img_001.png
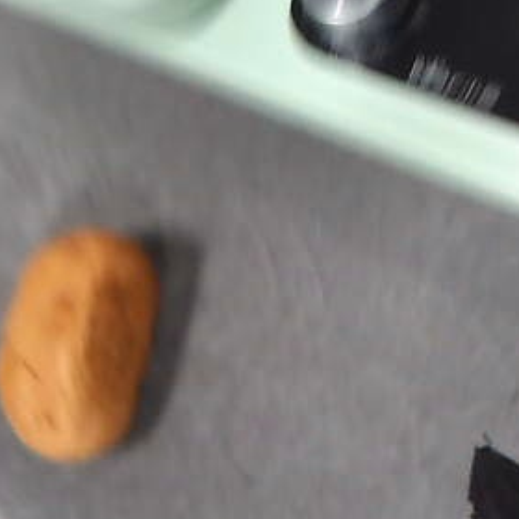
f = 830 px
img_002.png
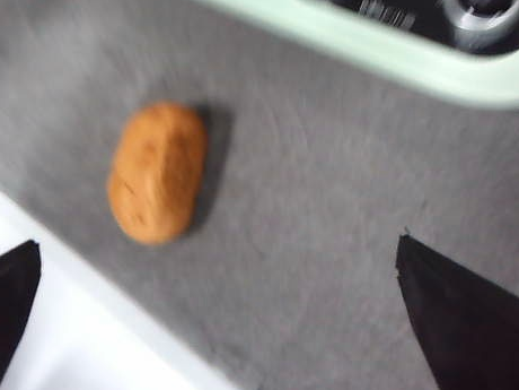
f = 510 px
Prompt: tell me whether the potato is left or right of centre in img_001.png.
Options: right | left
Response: left

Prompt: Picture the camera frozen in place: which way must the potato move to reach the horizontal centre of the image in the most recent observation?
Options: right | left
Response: right

